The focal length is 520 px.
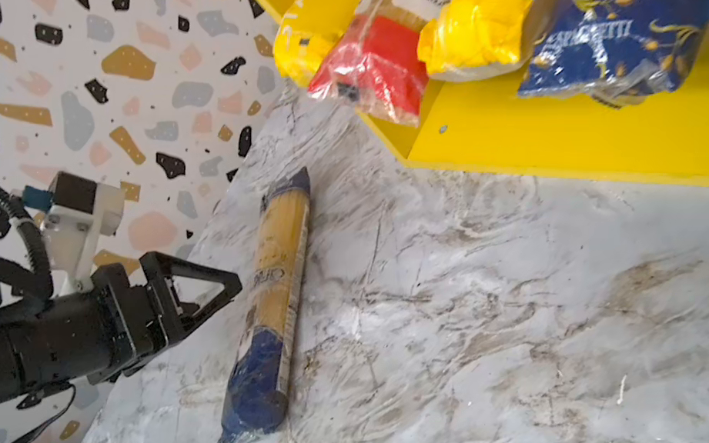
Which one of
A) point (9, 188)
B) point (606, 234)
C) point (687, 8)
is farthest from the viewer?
point (9, 188)

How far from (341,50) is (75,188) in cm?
24.2

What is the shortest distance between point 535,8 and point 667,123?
167 mm

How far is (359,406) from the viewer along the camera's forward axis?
428mm

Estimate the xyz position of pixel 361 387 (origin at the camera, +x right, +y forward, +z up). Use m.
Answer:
(0.008, 0.437, -0.134)

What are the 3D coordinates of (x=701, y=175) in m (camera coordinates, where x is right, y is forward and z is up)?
(0.235, 0.319, 0.030)

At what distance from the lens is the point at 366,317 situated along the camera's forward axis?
18.77 inches

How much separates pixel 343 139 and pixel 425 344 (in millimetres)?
317

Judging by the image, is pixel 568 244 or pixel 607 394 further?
pixel 568 244

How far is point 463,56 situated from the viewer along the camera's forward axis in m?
0.287

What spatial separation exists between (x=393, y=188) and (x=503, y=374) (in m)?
0.244

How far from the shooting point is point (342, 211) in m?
0.584

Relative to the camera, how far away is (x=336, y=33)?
15.37 inches

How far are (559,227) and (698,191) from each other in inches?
3.98

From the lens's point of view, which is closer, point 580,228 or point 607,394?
point 607,394

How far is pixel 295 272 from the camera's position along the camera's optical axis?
0.548 meters

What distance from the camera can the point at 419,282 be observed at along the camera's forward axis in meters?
0.454

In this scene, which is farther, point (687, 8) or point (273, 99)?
point (273, 99)

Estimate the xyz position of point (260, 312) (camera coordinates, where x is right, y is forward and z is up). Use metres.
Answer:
(-0.087, 0.525, -0.086)

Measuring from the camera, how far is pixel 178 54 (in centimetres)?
81.9

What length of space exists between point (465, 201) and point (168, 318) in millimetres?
256

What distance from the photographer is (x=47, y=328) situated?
0.392m

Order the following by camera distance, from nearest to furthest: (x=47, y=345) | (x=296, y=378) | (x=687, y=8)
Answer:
(x=687, y=8)
(x=47, y=345)
(x=296, y=378)
